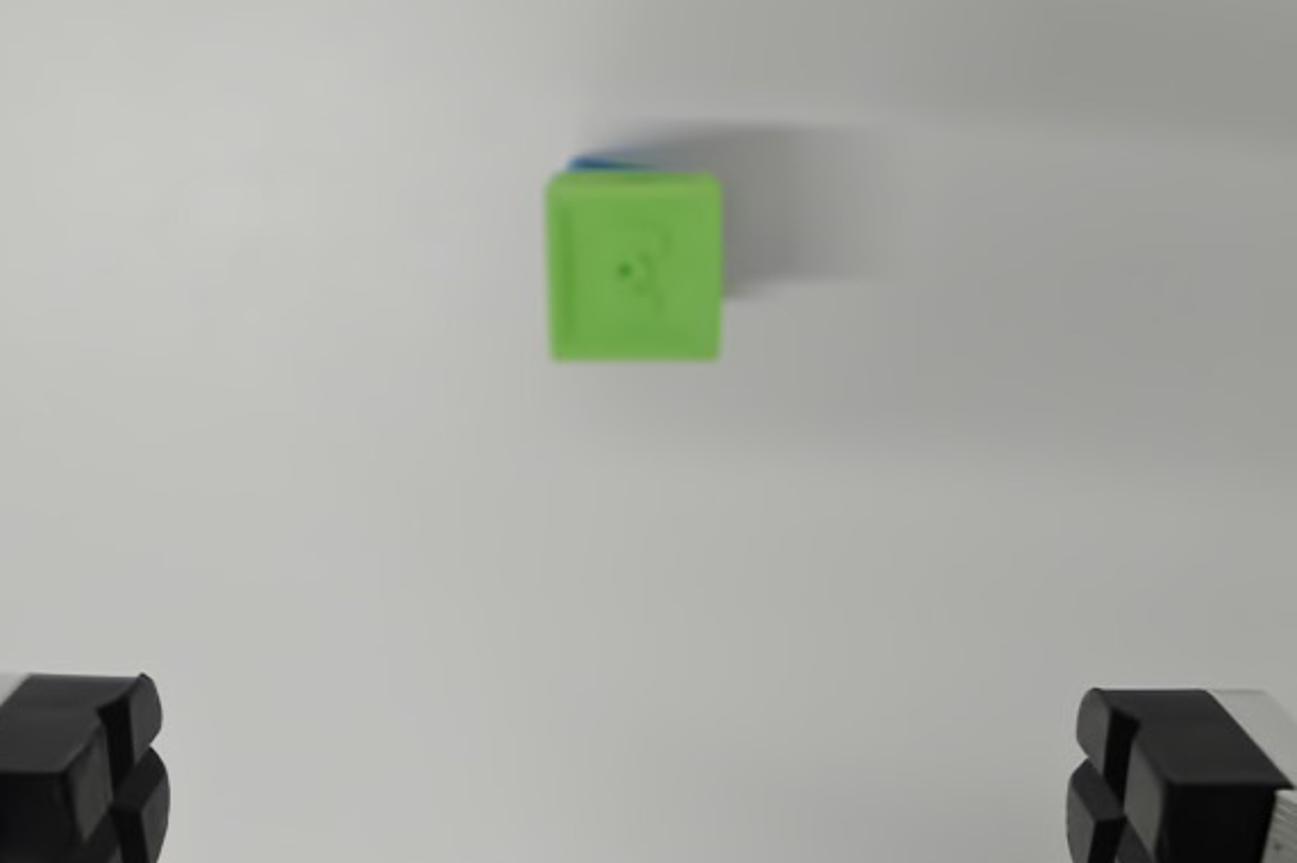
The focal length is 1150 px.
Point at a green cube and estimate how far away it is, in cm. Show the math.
Location: (632, 235)
Edges: (550, 265), (721, 265)
Size in pixels = 721 − 550 = 171 px
Real size ≈ 5.3 cm
Distance from the camera = focal length × real size / size in pixels = 1150 × 5.3 / 171 = 35.6 cm
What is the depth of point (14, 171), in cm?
45.5
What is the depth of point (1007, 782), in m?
0.529
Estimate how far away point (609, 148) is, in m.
0.450
